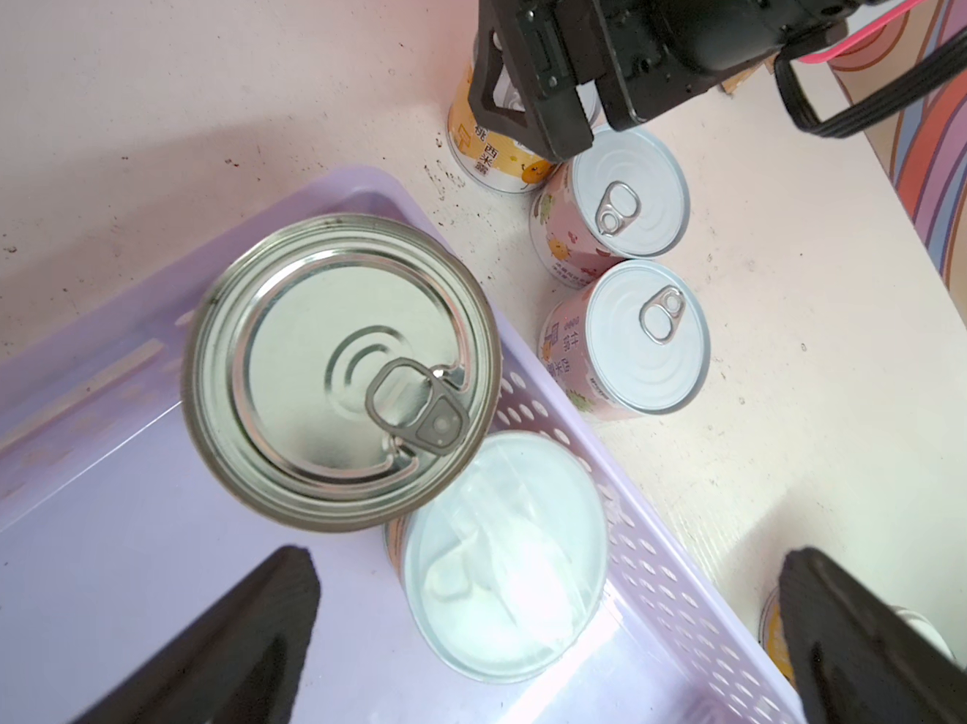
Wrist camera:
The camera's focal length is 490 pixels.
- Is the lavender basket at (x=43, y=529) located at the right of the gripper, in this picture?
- Nope
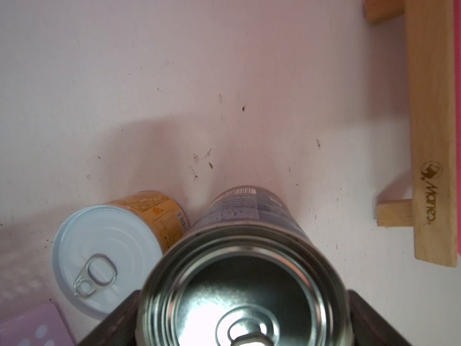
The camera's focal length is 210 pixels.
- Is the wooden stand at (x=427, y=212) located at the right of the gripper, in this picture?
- Yep
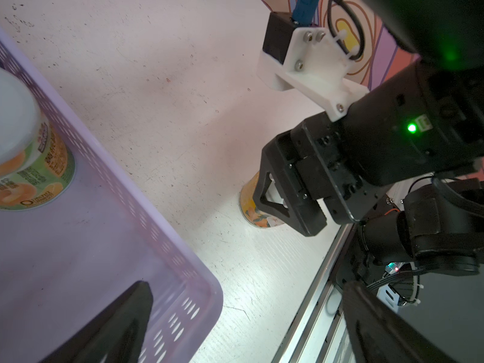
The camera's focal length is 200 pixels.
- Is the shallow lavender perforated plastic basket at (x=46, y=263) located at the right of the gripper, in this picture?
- Nope
